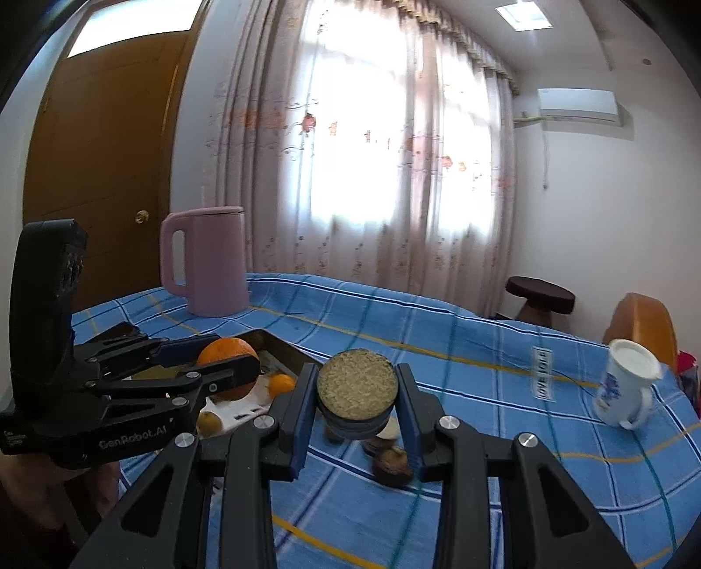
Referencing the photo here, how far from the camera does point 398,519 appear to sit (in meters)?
0.156

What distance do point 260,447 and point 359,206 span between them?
137.1cm

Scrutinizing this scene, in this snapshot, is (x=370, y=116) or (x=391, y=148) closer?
(x=370, y=116)

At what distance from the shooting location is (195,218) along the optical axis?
1.399 feet

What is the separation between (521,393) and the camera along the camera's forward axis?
1.001 feet

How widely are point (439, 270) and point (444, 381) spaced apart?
152.7cm

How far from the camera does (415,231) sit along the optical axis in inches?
59.46

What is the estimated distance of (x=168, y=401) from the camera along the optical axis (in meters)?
0.090

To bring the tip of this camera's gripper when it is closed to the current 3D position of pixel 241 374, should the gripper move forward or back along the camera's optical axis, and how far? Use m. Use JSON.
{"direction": "forward", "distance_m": 0.019}

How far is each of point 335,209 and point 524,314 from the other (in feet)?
5.268

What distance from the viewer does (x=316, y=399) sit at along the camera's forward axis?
0.107 meters

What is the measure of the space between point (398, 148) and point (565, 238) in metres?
1.706

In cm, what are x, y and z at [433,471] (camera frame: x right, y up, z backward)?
(2.3, -4.9, -6.4)

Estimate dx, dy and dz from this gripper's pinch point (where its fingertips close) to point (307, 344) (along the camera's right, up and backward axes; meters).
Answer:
(-0.074, -0.032, -0.291)

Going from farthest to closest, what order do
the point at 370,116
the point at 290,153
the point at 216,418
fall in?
the point at 370,116, the point at 290,153, the point at 216,418

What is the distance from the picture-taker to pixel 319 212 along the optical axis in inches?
47.53

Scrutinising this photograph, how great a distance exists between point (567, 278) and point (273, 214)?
92.28 inches

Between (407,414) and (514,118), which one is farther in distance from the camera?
(514,118)

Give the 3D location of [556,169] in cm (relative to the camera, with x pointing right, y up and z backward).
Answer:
(182.5, 118.6, -167.8)

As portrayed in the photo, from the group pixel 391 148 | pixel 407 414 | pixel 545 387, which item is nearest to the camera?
pixel 407 414

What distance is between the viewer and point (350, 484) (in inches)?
7.50

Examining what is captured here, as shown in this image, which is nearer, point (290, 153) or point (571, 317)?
point (290, 153)

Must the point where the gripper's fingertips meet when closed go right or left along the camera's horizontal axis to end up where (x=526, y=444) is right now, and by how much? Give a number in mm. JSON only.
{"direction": "right", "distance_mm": 51}

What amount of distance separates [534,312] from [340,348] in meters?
1.895

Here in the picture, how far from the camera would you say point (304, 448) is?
0.079 m

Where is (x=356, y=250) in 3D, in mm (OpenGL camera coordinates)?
(18, 266, -1377)

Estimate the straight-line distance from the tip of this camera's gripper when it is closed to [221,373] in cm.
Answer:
7.5
